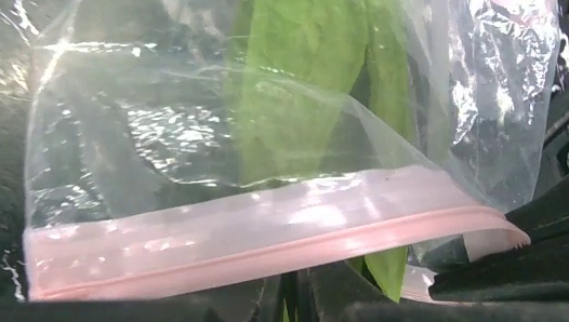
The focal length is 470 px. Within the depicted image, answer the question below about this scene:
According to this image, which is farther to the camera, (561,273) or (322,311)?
(561,273)

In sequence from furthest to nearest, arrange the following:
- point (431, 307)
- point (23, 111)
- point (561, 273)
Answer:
point (23, 111)
point (561, 273)
point (431, 307)

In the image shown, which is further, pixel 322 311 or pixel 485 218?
pixel 485 218

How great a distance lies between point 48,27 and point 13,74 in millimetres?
25

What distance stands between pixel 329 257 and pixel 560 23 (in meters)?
0.356

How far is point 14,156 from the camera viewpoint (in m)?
0.202

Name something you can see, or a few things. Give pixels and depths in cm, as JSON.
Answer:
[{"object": "pink zipper", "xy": [279, 231], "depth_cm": 9.3}]

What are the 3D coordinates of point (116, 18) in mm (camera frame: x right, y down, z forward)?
(-78, -66, 219)

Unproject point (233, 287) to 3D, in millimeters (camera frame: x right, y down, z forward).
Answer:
(-9, 23, 85)

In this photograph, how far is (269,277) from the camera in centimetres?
9.4

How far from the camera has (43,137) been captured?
0.201 meters

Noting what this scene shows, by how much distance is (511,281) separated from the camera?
0.108 m

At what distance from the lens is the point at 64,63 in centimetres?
20.8

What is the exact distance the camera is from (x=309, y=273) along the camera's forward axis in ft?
0.299

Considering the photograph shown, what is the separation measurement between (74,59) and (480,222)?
0.605 feet

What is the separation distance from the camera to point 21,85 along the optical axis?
203 millimetres

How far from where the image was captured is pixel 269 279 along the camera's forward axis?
0.093 meters

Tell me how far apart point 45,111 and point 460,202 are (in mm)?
176
